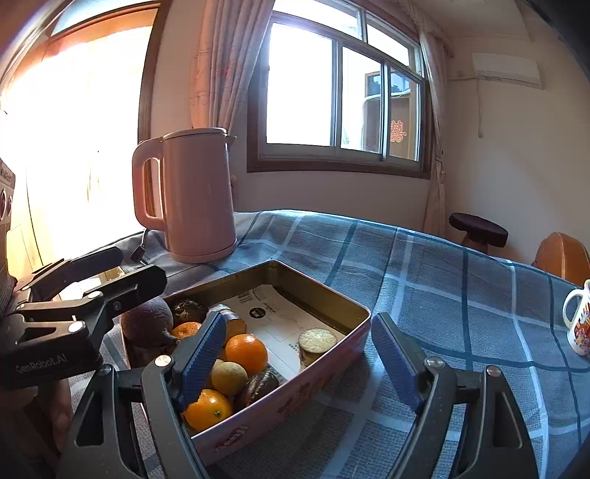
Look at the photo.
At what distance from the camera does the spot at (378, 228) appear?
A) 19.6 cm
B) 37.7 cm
B

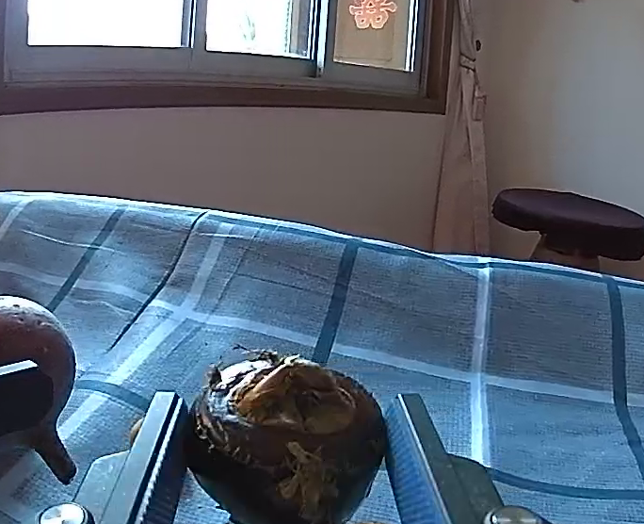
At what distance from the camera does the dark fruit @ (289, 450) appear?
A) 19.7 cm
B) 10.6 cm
B

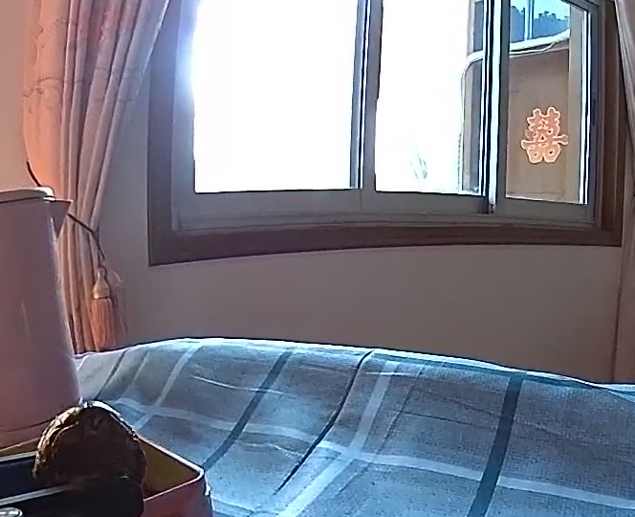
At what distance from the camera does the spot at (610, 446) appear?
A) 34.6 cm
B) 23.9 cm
A

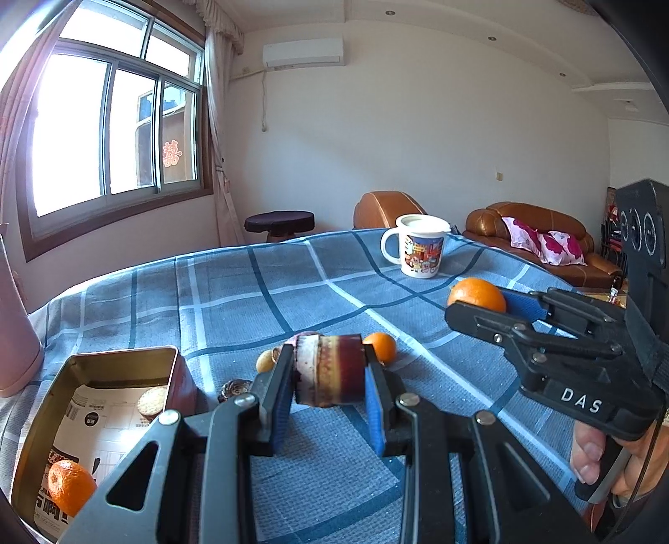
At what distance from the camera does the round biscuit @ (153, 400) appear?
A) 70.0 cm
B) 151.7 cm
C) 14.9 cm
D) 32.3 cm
C

